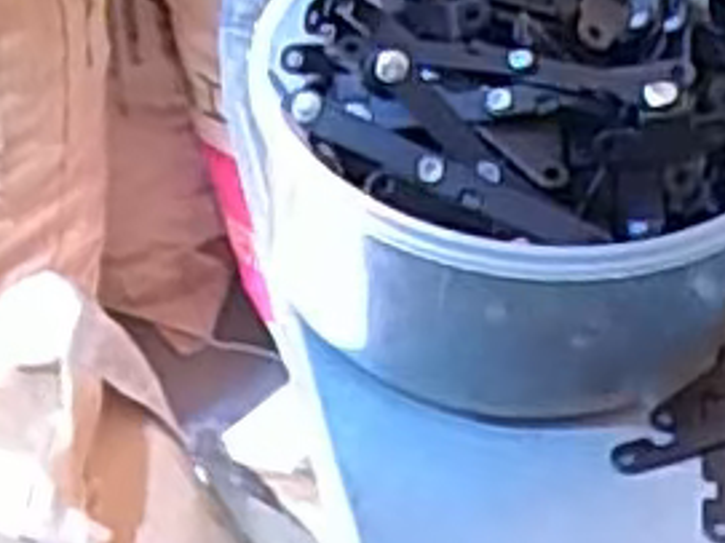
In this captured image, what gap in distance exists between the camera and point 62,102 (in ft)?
3.960

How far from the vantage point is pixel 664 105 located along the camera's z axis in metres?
0.387

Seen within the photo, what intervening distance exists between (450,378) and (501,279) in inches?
1.77

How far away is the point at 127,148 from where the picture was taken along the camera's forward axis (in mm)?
1540

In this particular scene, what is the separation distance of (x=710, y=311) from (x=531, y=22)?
0.290 ft

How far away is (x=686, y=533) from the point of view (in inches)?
15.78

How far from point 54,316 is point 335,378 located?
0.742 meters

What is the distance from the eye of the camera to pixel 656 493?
40.9 cm

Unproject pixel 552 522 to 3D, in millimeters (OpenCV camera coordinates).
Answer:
(47, 63, 402)

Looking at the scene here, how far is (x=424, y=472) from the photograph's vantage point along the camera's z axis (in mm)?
410

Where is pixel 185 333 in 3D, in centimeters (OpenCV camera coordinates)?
(-17.6, 6.1, 156.0)

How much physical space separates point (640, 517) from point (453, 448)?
5.0 centimetres

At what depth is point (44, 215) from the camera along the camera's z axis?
4.058 ft

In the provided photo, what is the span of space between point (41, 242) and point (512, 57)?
90.0cm

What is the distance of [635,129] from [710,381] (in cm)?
8.0

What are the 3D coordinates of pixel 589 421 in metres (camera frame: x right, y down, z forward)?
(0.060, 0.039, 0.421)

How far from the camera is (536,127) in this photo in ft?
1.310

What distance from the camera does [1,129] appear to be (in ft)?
3.838
